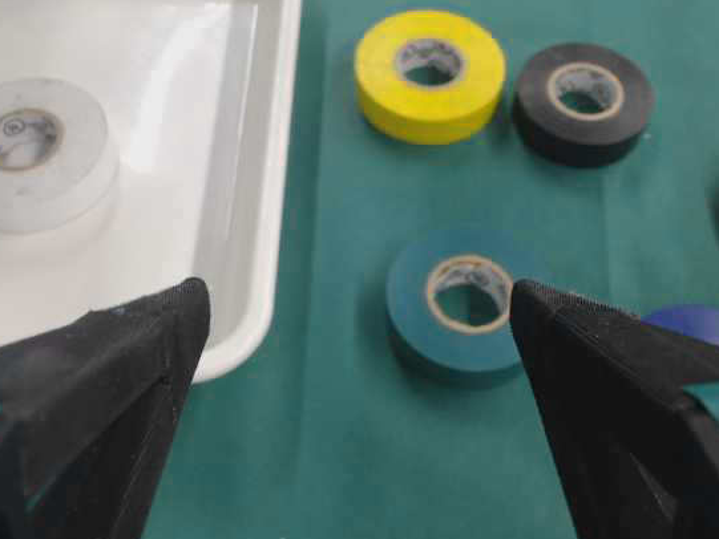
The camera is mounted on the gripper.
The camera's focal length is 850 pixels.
The distance from the camera to the surface at x=33, y=421 is 93 mm.
The surface at x=189, y=259 is at a depth of 376 mm.
The surface at x=685, y=286 has a depth from the camera of 378 mm.
The surface at x=572, y=69 appears at a camera distance of 421 mm.
The distance from the surface at x=705, y=523 to the surface at x=572, y=69 is 359 mm.
